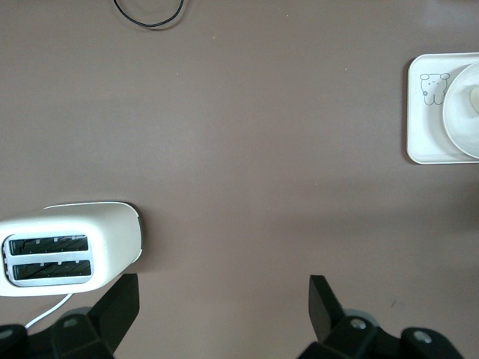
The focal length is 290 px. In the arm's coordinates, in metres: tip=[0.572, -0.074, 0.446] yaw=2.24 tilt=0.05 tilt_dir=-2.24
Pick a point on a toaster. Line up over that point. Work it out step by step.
Toaster: at (70, 250)
Going straight down, the gripper lands at: (240, 204)
Error right in the picture: about -0.288 m
Error up in the picture: about -0.059 m
Picture right, in the arm's axes = (cos(yaw), sin(yaw)) = (cos(2.24), sin(2.24)) = (-0.620, 0.784)
Picture up, in the arm's axes = (-sin(yaw), cos(yaw)) = (-0.784, -0.620)
Move = error right * picture right + error up * picture up = -0.288 * (-0.620, 0.784) + (-0.059) * (-0.784, -0.620) = (0.225, -0.189) m
Target = tip + move = (0.572, -0.074) + (0.225, -0.189) = (0.797, -0.263) m
Length of the move = sqrt(0.225^2 + (-0.189)^2) = 0.294 m
Lined up before the move (within 0.02 m)? 0.294 >= 0.02, so no
